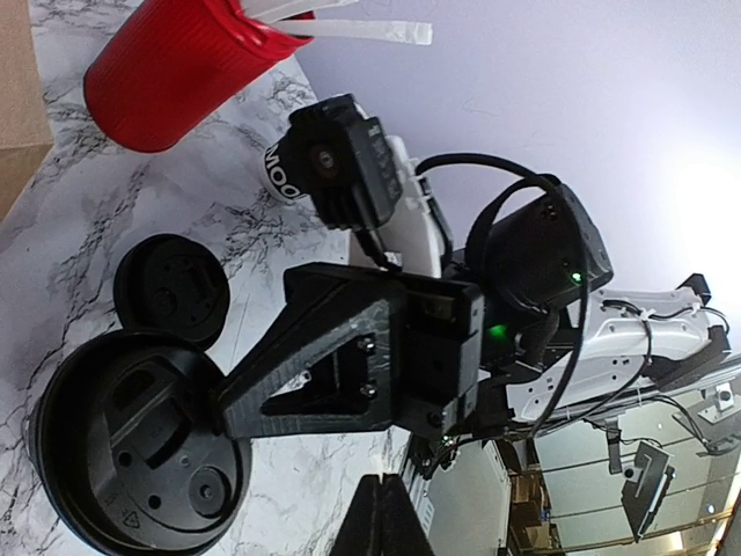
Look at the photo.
1. If I push the red cup from its left side, will it move toward the centre or away from the centre of the photo?
toward the centre
2. Rotate the picture 90 degrees clockwise: which edge, bottom or top, is the black lid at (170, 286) now closer to?
top
